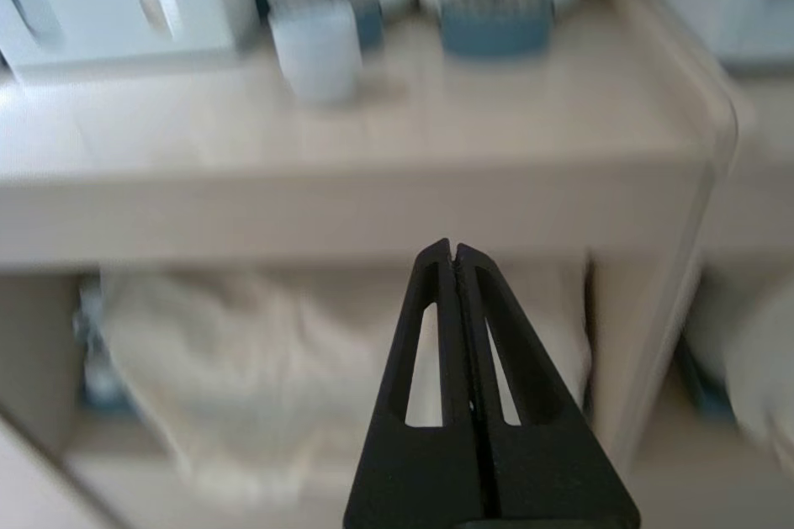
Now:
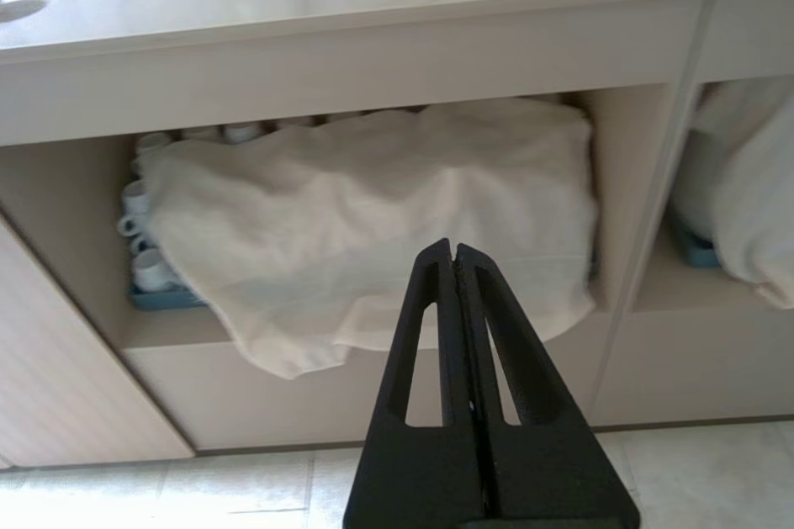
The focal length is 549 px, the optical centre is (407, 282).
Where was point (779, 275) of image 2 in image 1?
out of view
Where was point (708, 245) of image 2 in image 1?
[721, 392]
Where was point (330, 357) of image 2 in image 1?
[284, 485]
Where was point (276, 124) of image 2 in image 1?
hidden
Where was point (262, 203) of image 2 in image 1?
[219, 320]
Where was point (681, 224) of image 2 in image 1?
[694, 365]
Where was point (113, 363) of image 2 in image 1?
[50, 475]
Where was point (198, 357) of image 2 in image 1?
[142, 474]
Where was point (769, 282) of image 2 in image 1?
[793, 448]
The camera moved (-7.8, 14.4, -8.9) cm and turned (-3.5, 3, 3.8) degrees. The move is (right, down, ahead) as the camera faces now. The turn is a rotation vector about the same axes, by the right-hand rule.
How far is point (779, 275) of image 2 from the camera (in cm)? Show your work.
In image 1: out of view, so can't triangulate
Estimated depth ≈ 83.9 cm
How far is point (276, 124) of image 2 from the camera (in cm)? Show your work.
In image 1: hidden, so can't triangulate
Estimated depth ≈ 91.3 cm
